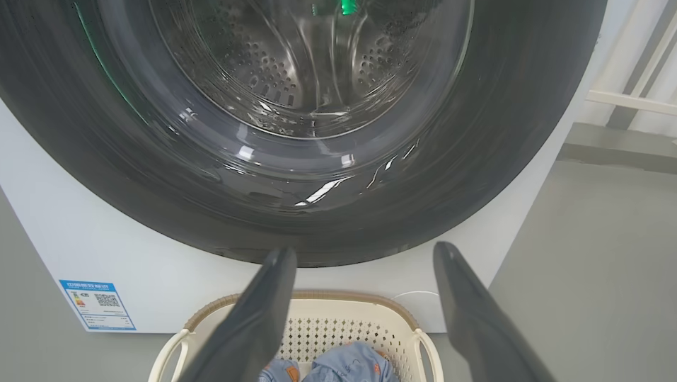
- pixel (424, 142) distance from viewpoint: 327 millimetres
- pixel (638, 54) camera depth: 982 millimetres
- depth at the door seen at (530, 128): 285 millimetres
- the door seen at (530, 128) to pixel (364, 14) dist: 180 millimetres
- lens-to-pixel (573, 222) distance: 844 millimetres
